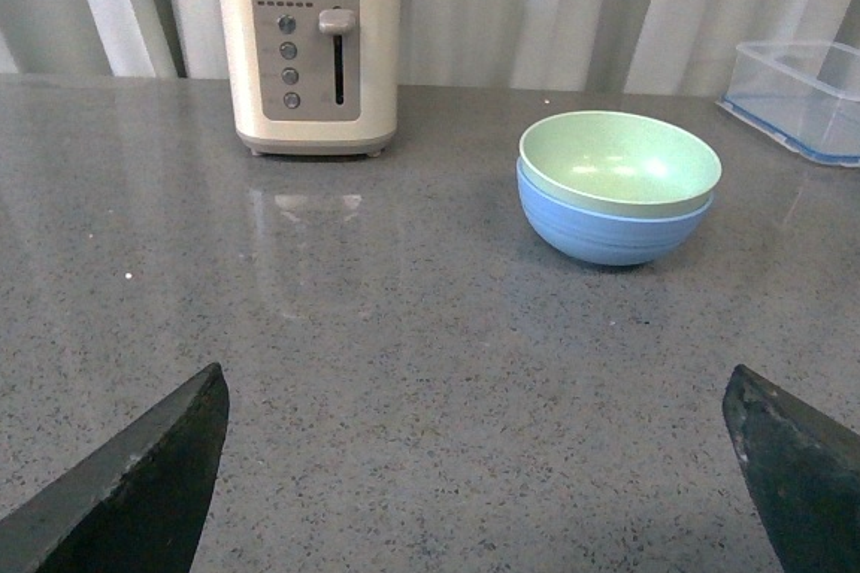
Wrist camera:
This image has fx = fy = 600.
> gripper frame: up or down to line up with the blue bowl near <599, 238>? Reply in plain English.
It's down.
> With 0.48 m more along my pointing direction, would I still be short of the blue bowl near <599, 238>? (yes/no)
No.
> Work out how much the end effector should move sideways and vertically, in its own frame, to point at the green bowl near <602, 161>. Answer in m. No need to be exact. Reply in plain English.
Go 0.14 m right and 0.10 m down.
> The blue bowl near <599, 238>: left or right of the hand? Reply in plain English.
That's right.
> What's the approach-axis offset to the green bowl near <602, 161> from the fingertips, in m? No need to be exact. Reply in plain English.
Looks like 0.38 m.
